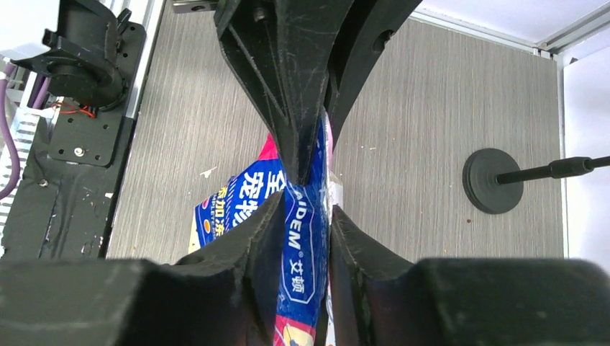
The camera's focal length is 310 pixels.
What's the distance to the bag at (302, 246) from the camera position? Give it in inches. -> 6.0 in.
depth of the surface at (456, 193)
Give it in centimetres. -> 50.2 cm.
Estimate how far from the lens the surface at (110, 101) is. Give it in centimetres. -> 37.7 cm.
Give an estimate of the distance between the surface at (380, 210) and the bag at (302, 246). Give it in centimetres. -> 33.5 cm.
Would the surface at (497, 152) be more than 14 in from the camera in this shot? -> Yes.
